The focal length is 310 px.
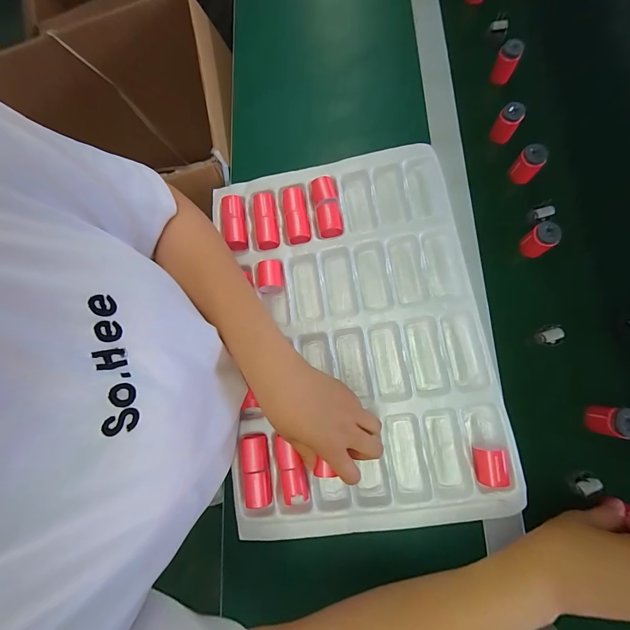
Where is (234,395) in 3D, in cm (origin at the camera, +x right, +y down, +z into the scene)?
(-8.2, 8.2, 31.5)

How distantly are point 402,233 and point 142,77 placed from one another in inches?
23.36

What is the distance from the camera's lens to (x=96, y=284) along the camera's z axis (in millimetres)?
199

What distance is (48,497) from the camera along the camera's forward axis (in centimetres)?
16.8

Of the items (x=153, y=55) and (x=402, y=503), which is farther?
(x=153, y=55)

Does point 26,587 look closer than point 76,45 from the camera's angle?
Yes

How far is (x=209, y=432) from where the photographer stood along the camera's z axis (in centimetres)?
27.0

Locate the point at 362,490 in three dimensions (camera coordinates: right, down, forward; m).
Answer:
(0.055, 0.203, 0.357)

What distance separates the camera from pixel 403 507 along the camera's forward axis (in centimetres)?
33.5

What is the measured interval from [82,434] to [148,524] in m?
0.083

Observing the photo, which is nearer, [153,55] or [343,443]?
[343,443]

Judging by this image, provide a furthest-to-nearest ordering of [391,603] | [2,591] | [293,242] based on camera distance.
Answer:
[293,242]
[391,603]
[2,591]

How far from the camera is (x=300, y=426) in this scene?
0.298 metres

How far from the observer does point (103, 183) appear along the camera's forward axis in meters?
0.251

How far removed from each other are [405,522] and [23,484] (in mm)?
328

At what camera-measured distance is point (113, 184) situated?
26.1 centimetres

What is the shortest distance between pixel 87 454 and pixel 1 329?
85 millimetres

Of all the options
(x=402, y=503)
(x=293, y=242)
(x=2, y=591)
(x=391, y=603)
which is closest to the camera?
(x=2, y=591)

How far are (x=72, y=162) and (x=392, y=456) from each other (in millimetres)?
408

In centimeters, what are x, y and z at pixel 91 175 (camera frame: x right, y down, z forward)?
(-17.7, -11.1, 24.5)

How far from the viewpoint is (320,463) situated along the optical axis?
1.123 feet

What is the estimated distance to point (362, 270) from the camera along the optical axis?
428 millimetres

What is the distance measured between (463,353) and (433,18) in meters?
0.505
